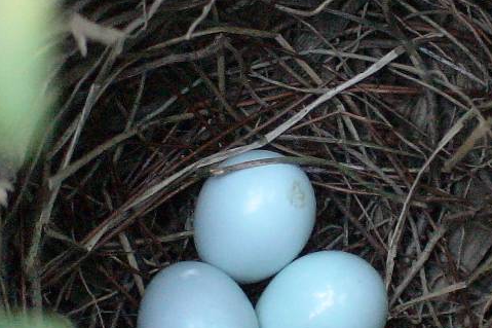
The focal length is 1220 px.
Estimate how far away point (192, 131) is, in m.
0.218
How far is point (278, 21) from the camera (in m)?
0.211
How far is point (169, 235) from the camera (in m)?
0.219
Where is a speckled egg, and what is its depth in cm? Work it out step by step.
Pixel: (254, 217)
Edges: (213, 264), (298, 167)
Apparent size = √((298 − 213)² + (264 − 167)²) = 129 px
Real size ≈ 2.2 cm
Depth = focal length × real size / apparent size = 1220 × 2.2 / 129 = 20.8 cm
